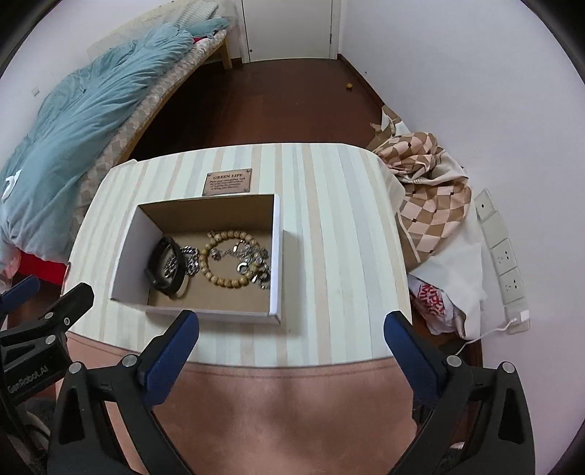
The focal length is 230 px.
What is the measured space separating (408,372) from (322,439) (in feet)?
0.60

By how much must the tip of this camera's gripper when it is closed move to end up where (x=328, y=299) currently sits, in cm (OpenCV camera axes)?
(4.1, 2.0, 11.7)

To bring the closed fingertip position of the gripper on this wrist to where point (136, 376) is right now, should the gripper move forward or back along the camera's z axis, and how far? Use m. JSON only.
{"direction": "back", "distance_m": 0.072}

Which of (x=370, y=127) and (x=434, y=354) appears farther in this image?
(x=370, y=127)

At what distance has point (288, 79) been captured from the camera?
137.5 cm

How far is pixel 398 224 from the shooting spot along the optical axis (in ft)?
1.95

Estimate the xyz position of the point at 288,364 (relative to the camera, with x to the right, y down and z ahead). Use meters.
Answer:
(-0.003, 0.122, 0.217)

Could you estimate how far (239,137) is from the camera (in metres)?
1.05

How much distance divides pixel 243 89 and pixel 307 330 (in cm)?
170.3

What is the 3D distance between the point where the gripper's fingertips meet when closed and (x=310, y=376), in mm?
129

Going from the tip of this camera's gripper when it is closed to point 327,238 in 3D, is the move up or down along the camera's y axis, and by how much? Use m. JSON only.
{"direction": "up", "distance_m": 0.050}

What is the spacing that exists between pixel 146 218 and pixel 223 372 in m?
0.21

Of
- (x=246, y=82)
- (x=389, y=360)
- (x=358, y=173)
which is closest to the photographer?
(x=389, y=360)

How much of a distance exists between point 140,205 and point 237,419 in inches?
10.71

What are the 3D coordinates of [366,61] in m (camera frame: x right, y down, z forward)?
(0.535, -1.324, 1.121)

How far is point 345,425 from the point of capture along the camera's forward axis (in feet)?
0.60

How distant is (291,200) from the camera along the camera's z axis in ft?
1.00

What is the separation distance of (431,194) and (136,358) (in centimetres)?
75.1

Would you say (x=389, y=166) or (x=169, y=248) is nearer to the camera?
(x=169, y=248)

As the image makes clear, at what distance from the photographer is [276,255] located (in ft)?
0.64

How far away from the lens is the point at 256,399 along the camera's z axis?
20.0 cm

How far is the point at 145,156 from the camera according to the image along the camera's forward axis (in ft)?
3.40

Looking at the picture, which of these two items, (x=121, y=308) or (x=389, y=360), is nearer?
(x=389, y=360)

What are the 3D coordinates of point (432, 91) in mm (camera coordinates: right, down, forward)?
(578, -644, 615)

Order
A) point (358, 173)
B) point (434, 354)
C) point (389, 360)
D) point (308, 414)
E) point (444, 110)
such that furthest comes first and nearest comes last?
point (444, 110), point (358, 173), point (389, 360), point (308, 414), point (434, 354)

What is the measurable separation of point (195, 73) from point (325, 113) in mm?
1593

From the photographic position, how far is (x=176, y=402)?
0.635ft
